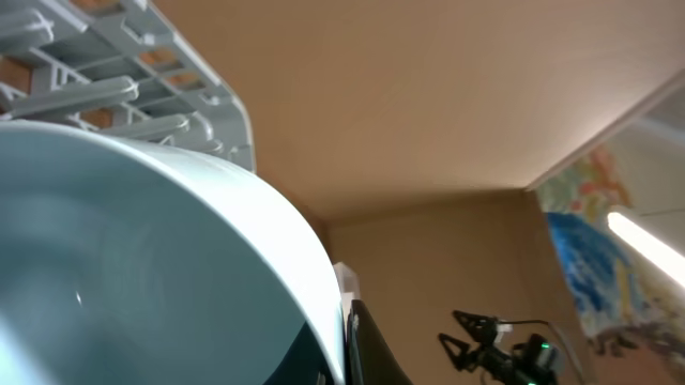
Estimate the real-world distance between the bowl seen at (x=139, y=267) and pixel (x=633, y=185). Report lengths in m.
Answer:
3.141 m
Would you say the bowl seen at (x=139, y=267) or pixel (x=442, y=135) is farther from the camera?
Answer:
Pixel (x=442, y=135)
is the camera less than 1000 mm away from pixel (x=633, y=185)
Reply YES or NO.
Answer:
NO
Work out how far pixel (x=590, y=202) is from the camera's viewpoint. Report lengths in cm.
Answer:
246.6 cm
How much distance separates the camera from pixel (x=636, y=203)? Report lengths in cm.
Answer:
241.2 cm
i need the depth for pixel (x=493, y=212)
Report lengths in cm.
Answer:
122.7 cm
